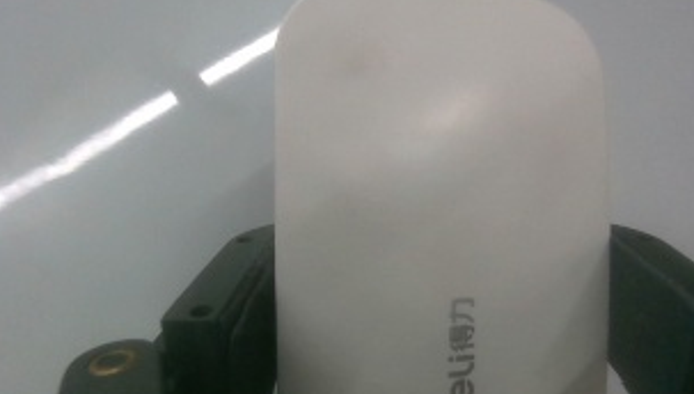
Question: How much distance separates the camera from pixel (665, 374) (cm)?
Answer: 6.8 cm.

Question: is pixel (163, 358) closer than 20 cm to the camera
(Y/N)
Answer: Y

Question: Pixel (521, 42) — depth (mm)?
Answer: Somewhere near 86 mm.

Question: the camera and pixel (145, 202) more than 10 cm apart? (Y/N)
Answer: Y

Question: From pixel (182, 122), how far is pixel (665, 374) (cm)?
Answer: That's roughly 13.1 cm.

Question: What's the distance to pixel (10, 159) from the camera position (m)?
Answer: The depth is 0.136 m.

